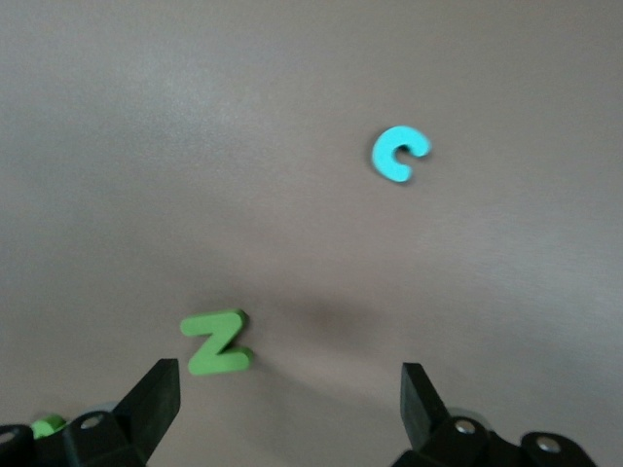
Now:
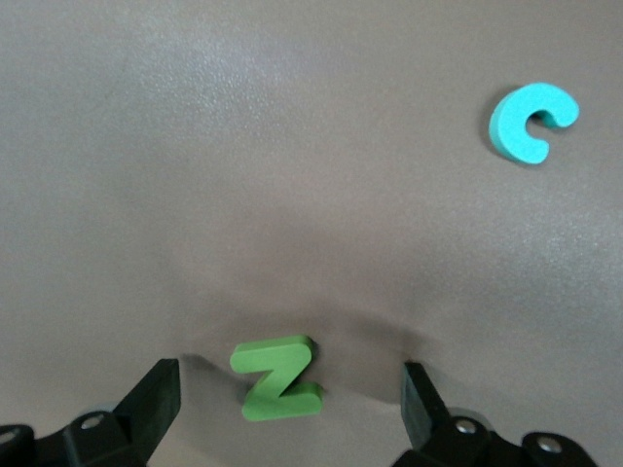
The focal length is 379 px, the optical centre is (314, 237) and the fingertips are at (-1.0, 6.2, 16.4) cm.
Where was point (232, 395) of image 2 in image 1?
[180, 352]
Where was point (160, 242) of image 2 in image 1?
[133, 235]
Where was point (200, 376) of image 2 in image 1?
[157, 338]
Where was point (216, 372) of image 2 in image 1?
[170, 334]
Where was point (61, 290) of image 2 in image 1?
[56, 271]
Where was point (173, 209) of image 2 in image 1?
[144, 210]
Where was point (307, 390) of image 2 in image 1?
[239, 351]
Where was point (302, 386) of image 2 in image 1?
[236, 348]
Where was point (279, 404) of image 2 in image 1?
[217, 361]
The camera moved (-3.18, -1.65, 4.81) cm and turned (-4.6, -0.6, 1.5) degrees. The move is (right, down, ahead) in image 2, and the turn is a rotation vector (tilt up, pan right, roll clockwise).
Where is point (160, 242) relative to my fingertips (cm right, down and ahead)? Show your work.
Match in image 1: (133, 235)
Lens distortion: small
Without the rotation = (133, 235) rotated by (4.6, 0.6, -1.5) degrees = (137, 209)
Shift in y = 209 - 242 = -33 px
Pixels from centre = 209 - 237 = -28 px
Depth = (focal length × move down - pixels from centre × move ahead) / shift = (379 × (-1.65) - (-28) × 4.81) / (-33) = (-625.35 - (-134.68)) / (-33) = -490.67 / (-33) = 14.9 cm
Right of the camera = (x - centre x) × depth / focal length = (160 - 314) × 14.9 / 379 = -6.1 cm
Down from the camera = (y - centre y) × depth / focal length = (242 - 237) × 14.9 / 379 = 0.2 cm
From the fingertips = (right, down, depth) - fingertips = (-6.1, 0.2, 14.9) - (-1.0, 6.2, 16.4) = (-5.1, -6.0, -1.5) cm
Between the fingers? no
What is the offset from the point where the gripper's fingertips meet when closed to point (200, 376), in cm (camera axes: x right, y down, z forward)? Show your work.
Match in image 1: (157, 338)
Lens distortion: small
Without the rotation = (157, 338) rotated by (4.6, 0.6, -1.5) degrees = (167, 310)
Shift in y = 310 - 376 = -66 px
Pixels from centre = 310 - 237 = 73 px
Depth = (focal length × move down - pixels from centre × move ahead) / shift = (379 × (-1.65) - 73 × 4.81) / (-66) = (-625.35 - 351.13) / (-66) = -976.48 / (-66) = 14.8 cm
Right of the camera = (x - centre x) × depth / focal length = (200 - 314) × 14.8 / 379 = -4.5 cm
Down from the camera = (y - centre y) × depth / focal length = (376 - 237) × 14.8 / 379 = 5.4 cm
From the fingertips = (right, down, depth) - fingertips = (-4.5, 5.4, 14.8) - (-1.0, 6.2, 16.4) = (-3.5, -0.8, -1.6) cm
Between the fingers? maybe
